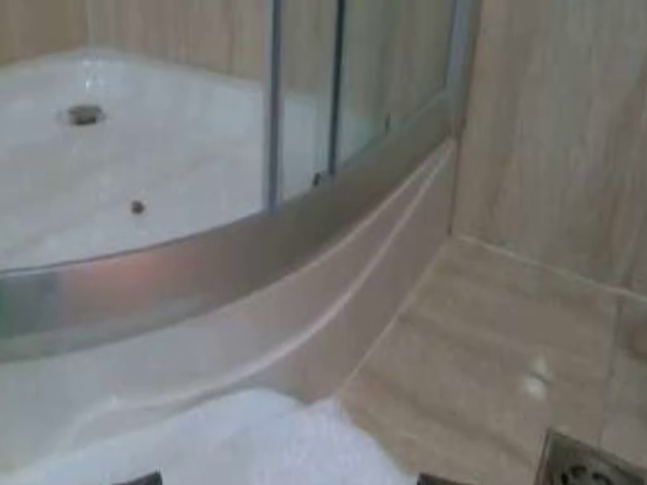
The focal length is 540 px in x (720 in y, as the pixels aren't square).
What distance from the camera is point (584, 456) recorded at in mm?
607

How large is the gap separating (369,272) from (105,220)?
36.3 cm

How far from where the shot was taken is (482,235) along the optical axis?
3.116 feet

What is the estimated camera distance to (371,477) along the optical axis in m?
0.402

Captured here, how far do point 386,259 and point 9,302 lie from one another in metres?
0.472

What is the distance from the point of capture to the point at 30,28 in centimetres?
114.4

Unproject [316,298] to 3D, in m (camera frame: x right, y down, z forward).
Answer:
(-0.007, 0.049, 0.614)

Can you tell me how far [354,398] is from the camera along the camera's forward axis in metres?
0.650

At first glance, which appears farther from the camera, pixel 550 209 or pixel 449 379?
pixel 550 209

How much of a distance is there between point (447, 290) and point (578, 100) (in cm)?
27.1

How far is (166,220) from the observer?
73.1cm

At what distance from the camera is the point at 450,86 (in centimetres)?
89.6

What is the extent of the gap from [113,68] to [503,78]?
816 millimetres

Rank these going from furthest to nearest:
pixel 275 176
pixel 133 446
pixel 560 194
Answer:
pixel 560 194 → pixel 275 176 → pixel 133 446

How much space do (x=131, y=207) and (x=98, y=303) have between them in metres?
0.314

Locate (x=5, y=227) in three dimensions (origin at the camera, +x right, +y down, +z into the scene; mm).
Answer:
(-431, -17, 700)

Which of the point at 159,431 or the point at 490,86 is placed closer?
the point at 159,431

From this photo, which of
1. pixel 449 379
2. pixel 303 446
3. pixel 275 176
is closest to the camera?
pixel 303 446

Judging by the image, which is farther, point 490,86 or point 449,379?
point 490,86

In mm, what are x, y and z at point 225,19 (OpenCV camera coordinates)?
(-192, -327, 1083)

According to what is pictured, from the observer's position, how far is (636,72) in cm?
79.7

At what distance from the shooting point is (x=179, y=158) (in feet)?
2.969

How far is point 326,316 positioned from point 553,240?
1.467 ft
